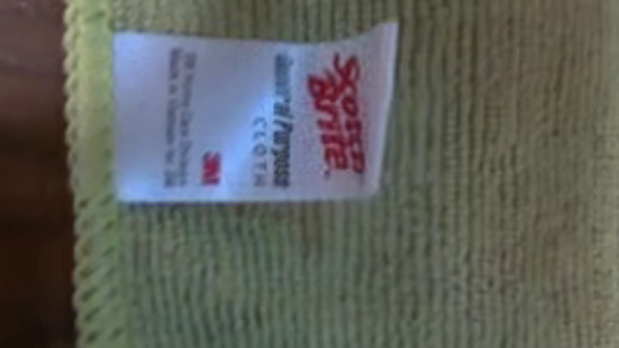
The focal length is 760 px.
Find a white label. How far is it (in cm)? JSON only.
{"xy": [253, 112], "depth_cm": 9.7}
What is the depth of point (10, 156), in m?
0.10
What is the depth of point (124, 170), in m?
0.09
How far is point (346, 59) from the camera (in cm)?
9.9
